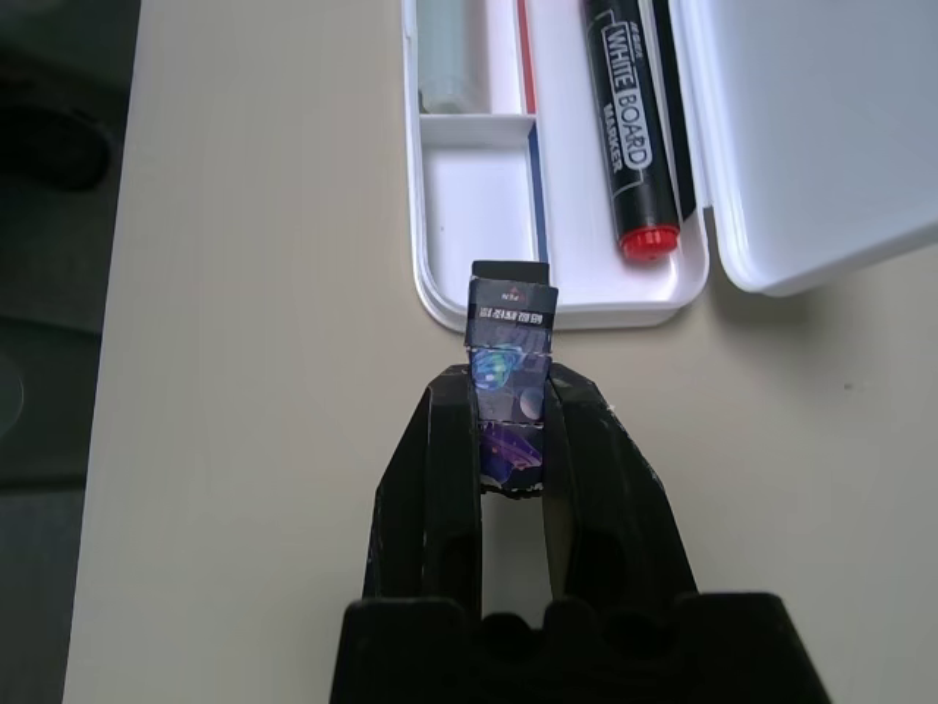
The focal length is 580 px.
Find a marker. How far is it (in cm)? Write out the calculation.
Pixel: (647, 219)
Edges: (601, 132), (659, 123)
Span in pixels = √((659 − 601)² + (132 − 123)²) = 59 px
Real span ≈ 1.7 cm
Distance = focal length × real span / span in pixels = 580 × 1.7 / 59 = 16.7 cm
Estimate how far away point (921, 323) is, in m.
0.184
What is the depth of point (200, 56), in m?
0.182
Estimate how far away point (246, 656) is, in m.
0.151
